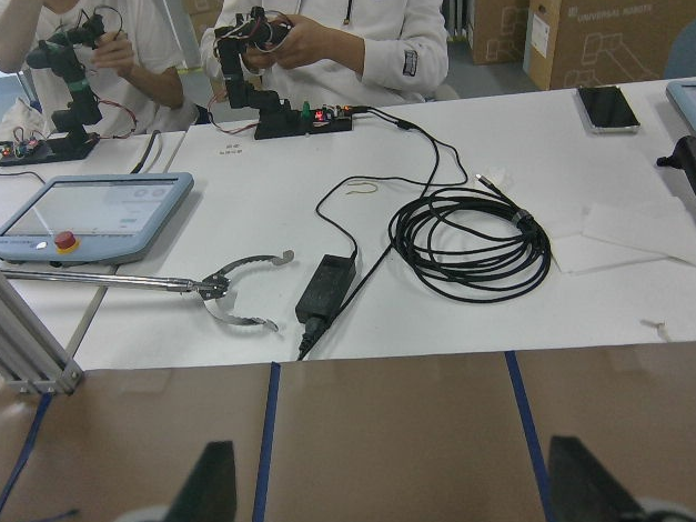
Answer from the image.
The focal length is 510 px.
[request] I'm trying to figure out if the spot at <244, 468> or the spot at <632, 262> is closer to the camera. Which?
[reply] the spot at <244, 468>
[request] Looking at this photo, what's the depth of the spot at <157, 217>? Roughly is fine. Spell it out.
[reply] eighty-two centimetres
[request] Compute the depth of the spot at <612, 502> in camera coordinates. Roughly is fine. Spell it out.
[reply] eleven centimetres
